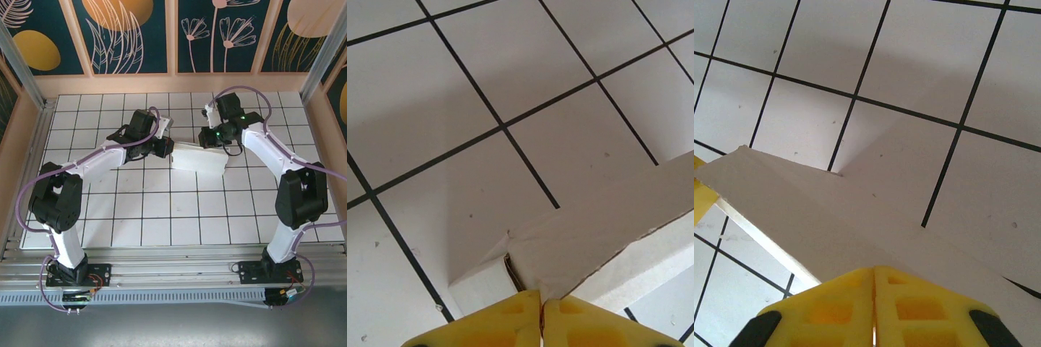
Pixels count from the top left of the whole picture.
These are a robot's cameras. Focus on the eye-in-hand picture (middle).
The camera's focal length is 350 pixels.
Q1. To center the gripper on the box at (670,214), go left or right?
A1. That's right.

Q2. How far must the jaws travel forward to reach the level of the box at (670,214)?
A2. About 2.0 cm, forward only.

